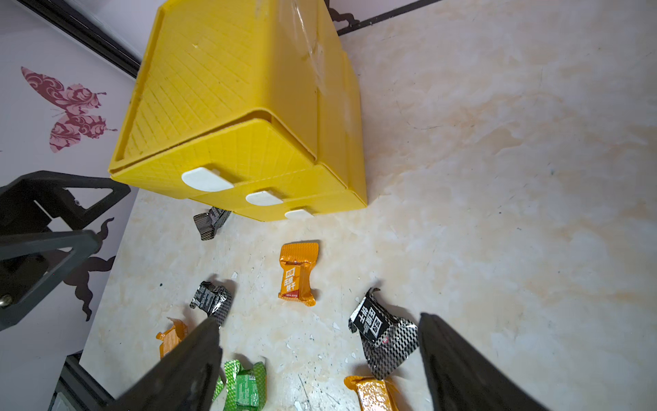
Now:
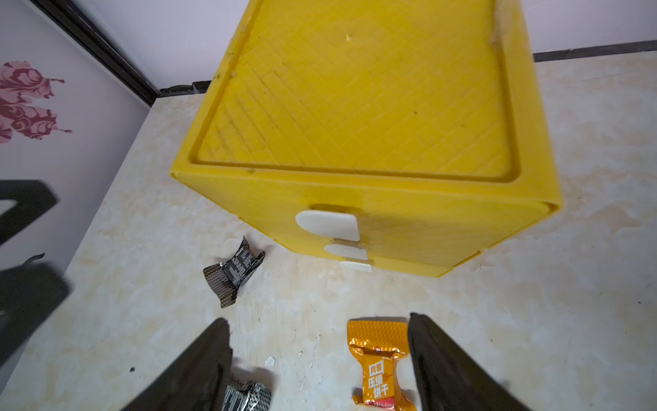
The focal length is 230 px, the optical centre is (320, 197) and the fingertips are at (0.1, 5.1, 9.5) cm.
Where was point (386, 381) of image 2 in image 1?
[295, 280]
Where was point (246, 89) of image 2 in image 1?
[147, 104]
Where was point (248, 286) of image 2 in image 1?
[224, 227]
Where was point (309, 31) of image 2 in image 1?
[179, 50]
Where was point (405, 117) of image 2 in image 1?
[215, 88]
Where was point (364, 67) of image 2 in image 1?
[199, 63]
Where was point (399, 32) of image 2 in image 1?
[220, 32]
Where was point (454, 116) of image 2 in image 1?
[235, 76]
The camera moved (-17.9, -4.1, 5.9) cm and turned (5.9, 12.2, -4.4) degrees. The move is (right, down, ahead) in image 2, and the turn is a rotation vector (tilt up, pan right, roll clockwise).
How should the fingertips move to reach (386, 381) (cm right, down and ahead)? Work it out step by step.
Match in image 1: (295, 280)
Lens distortion: small
Without the rotation = (295, 280) rotated by (-5.9, -12.2, 4.4) degrees = (233, 309)
Parallax in x = 233 − 386 = -153 px
Pixels from centre = 233 − 320 = -87 px
Depth = (focal length × move right − pixels from centre × move ahead) / parallax = (230 × (-17.9) − (-87) × 5.9) / (-153) = (-4117 − (-513.3)) / (-153) = -3603.7 / (-153) = 23.6 cm
Right of the camera ≈ 6.8 cm
Down from the camera ≈ 17.6 cm
Offset = (right, down, depth) − fingertips = (6.8, 17.6, 23.6) − (0.1, 5.1, 9.5) = (6.7, 12.5, 14.1) cm
Between the fingers? no
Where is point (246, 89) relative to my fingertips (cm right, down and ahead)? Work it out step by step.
Match in image 1: (147, 104)
Lens distortion: small
Without the rotation = (147, 104) rotated by (-5.9, -12.2, 4.4) degrees = (74, 97)
Parallax in x = 74 − 246 = -172 px
Pixels from centre = 74 − 320 = -246 px
Depth = (focal length × move right − pixels from centre × move ahead) / parallax = (230 × (-17.9) − (-246) × 5.9) / (-172) = (-4117 − (-1451.4)) / (-172) = -2665.6 / (-172) = 15.5 cm
Right of the camera ≈ -5.0 cm
Down from the camera ≈ -6.8 cm
Offset = (right, down, depth) − fingertips = (-5.0, -6.8, 15.5) − (0.1, 5.1, 9.5) = (-5.1, -11.9, 6.0) cm
Between the fingers? no
